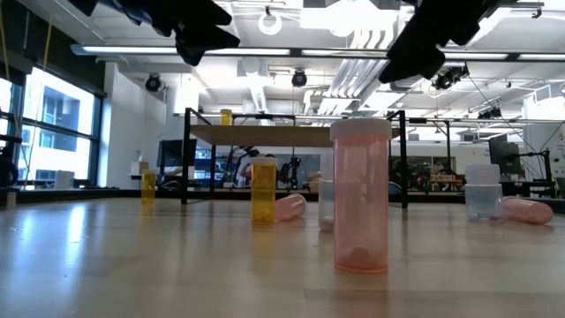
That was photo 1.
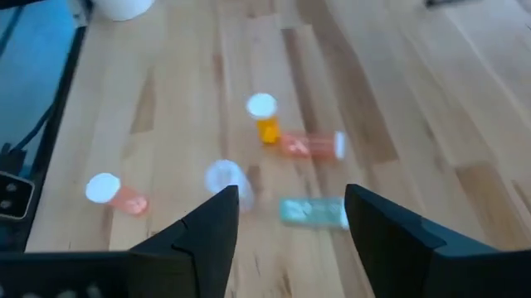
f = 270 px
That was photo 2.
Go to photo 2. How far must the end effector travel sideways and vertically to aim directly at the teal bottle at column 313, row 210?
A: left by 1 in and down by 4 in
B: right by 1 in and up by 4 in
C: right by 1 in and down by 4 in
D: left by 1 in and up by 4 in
C
